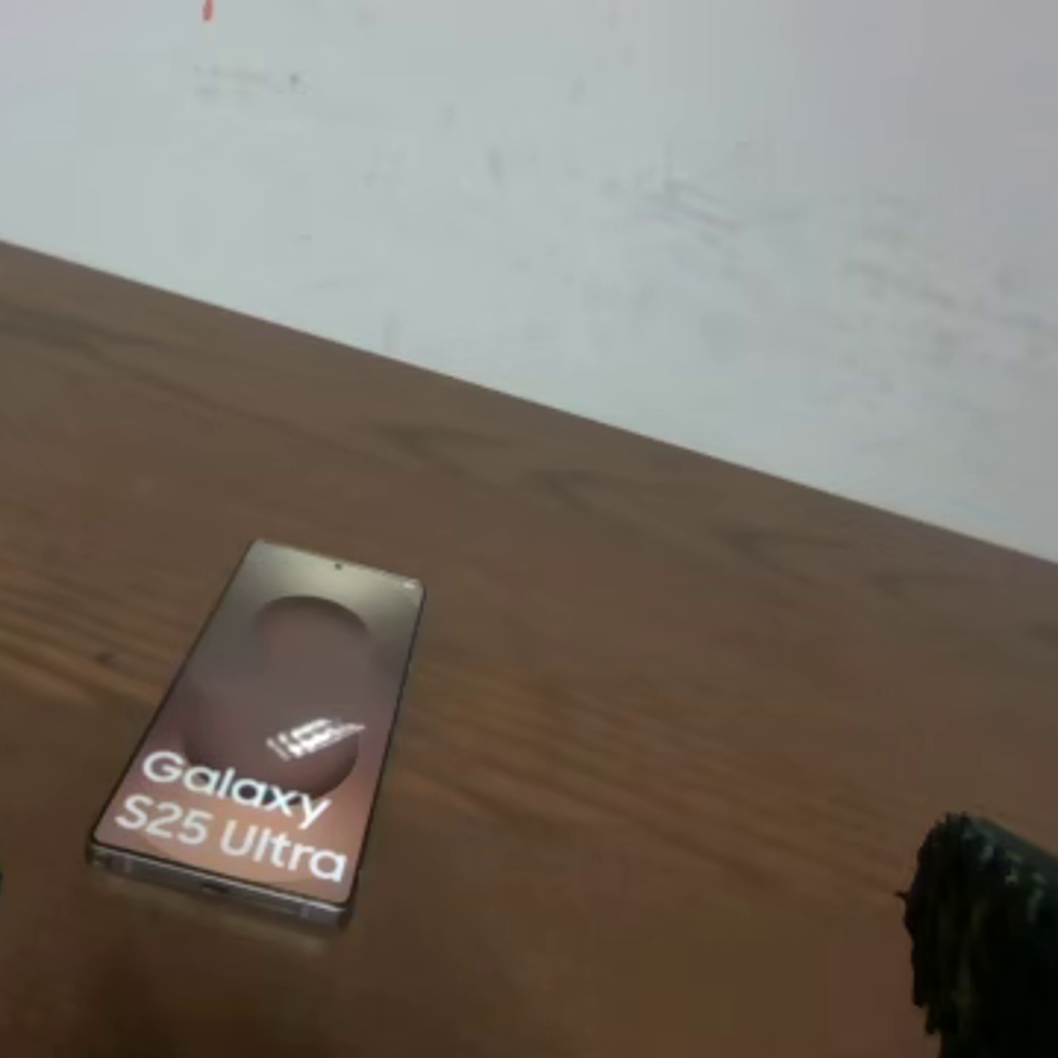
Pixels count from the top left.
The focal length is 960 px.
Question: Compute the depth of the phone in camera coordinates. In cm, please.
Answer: 28.4 cm.

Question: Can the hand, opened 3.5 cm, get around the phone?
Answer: No.

